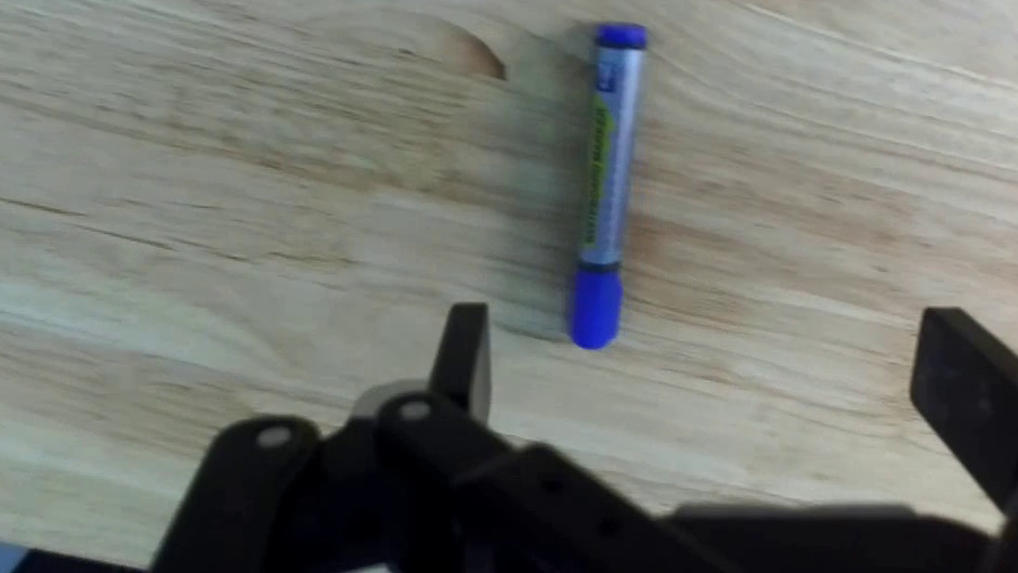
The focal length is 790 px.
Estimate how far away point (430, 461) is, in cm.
10.4
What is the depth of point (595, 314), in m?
0.317
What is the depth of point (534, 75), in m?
0.297
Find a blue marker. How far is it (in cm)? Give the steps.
Position in the image: (595, 305)
Edges: (591, 347), (624, 24)
Apparent span = √((624 − 591)² + (347 − 24)²) = 325 px
Actual span ≈ 12.8 cm
Depth = focal length × actual span / apparent span = 790 × 12.8 / 325 = 31.1 cm
